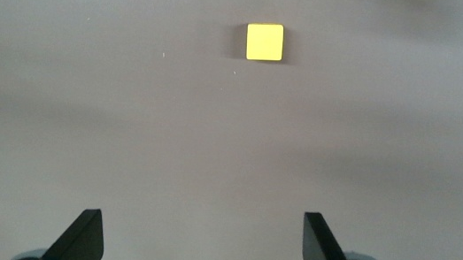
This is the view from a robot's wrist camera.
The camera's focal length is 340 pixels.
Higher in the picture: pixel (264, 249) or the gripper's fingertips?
the gripper's fingertips
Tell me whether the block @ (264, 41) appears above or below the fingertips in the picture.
above
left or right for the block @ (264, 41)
right
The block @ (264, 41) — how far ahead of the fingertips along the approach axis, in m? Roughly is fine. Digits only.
0.33
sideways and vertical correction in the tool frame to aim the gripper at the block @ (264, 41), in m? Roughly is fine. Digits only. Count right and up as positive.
(0.06, 0.10)
